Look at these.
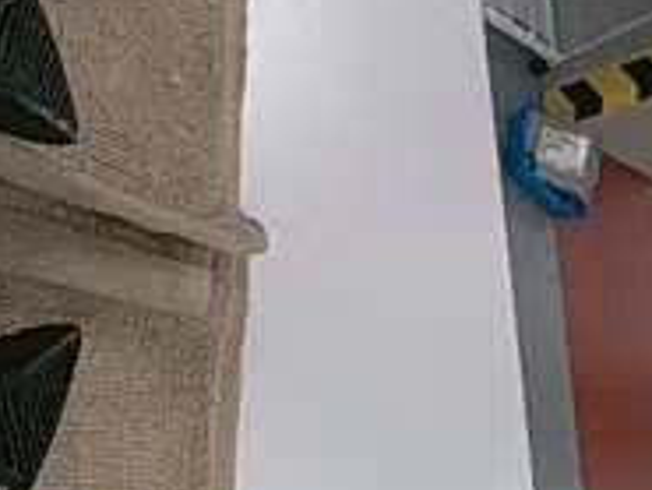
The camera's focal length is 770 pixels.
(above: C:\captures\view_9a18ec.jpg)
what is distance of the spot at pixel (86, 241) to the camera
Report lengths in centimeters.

Looks like 23.4 cm.

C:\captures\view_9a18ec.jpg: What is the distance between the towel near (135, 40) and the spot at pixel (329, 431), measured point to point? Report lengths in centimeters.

I get 16.1 cm.

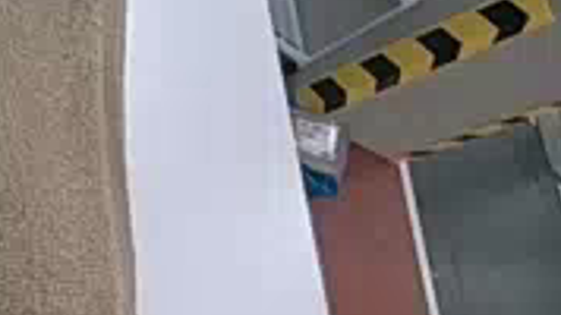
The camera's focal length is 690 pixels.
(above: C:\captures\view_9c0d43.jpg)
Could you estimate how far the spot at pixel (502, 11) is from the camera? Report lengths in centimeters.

Roughly 210.4 cm from the viewpoint.

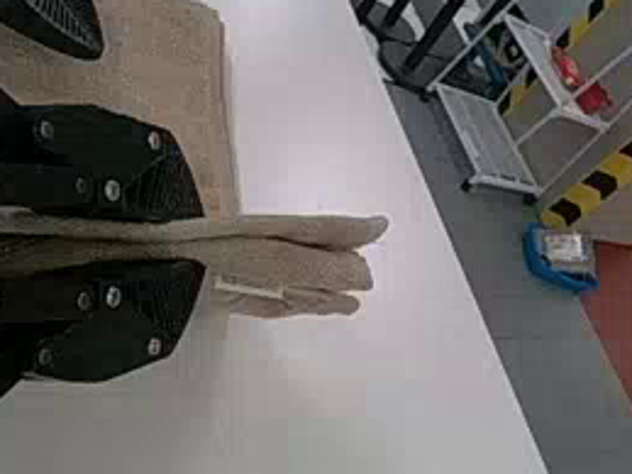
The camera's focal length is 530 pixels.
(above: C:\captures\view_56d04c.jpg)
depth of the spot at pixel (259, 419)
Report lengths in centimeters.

31.2 cm.

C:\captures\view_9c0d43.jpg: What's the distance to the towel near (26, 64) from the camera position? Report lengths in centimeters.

27.9 cm or so.

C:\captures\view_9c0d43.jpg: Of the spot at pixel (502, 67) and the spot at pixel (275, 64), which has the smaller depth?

The closer one is the spot at pixel (275, 64).

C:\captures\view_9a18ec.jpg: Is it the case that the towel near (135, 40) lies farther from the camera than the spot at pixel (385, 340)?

no

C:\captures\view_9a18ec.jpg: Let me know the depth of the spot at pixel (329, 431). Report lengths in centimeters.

Estimated at 29.7 cm.

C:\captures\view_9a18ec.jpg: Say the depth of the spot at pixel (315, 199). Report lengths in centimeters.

Maybe 32.0 cm.

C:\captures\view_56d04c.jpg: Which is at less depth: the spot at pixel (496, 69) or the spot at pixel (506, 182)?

That's the spot at pixel (506, 182).

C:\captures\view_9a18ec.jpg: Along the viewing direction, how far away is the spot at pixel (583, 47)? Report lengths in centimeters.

Maybe 215.7 cm.

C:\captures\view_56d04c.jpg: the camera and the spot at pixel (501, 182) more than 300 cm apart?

no

